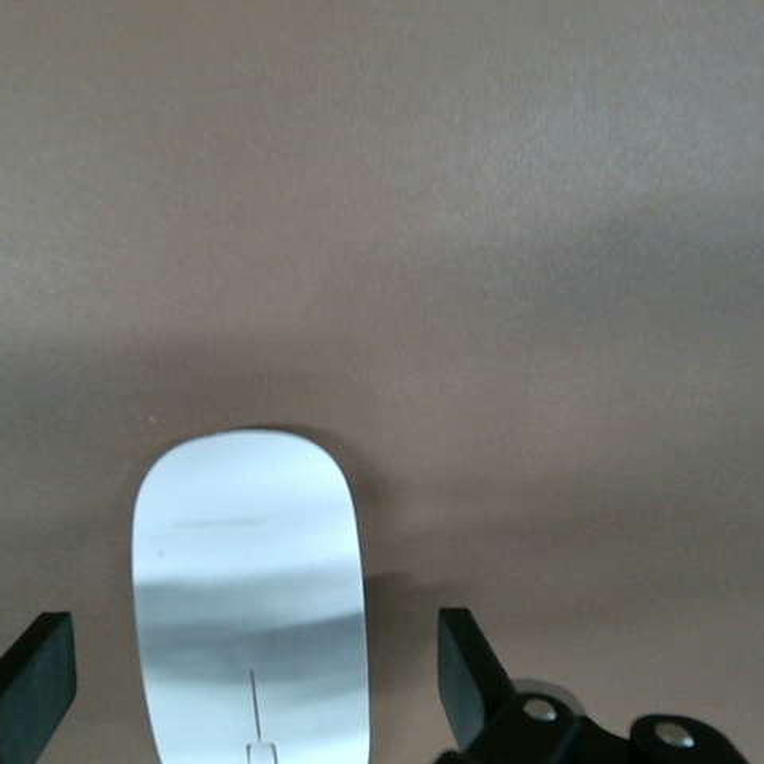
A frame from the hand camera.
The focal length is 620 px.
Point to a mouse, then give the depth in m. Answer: (249, 591), 0.160 meters
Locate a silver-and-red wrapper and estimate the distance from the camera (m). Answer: Not in view
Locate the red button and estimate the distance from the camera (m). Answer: Red button not found
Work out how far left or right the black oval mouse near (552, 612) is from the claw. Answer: Not visible
